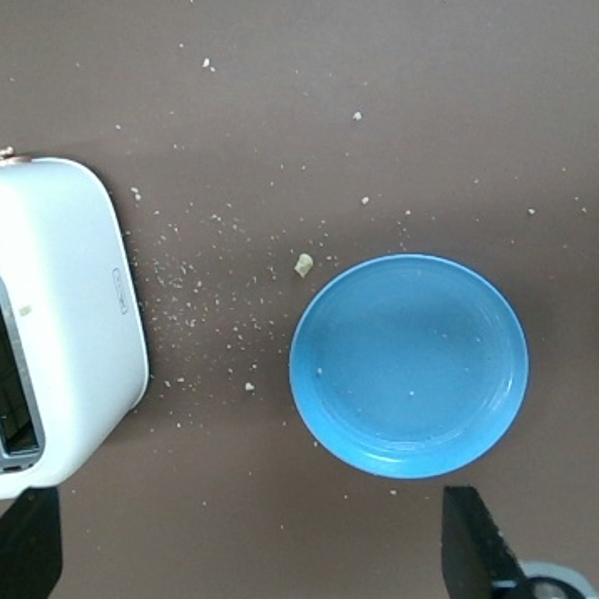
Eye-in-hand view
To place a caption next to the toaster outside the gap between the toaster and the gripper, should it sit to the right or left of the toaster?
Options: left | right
left
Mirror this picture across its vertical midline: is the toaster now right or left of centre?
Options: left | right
right
